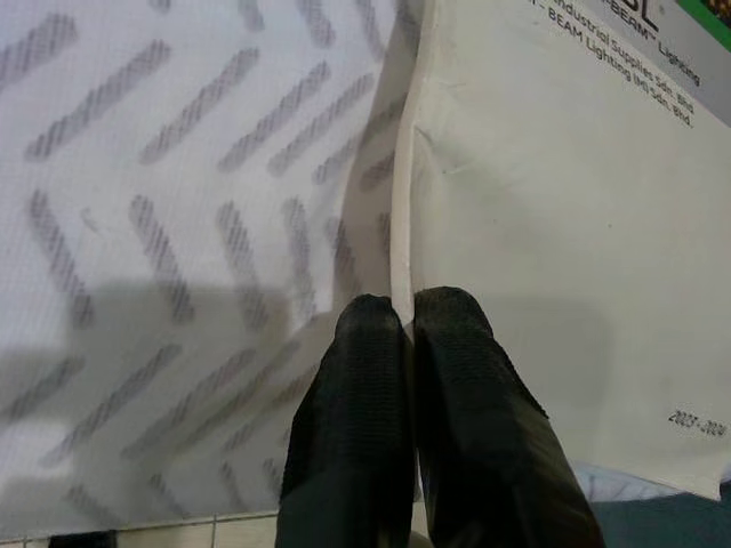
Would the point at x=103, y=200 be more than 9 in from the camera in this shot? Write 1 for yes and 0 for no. 0
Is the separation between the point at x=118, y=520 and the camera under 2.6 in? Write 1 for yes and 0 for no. 0
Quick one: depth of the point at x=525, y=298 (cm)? The depth is 12.2 cm.
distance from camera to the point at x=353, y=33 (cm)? It's 11.6 cm away.
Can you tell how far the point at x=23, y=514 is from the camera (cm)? I'd say 9.8 cm.
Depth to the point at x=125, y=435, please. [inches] The depth is 4.0 in.
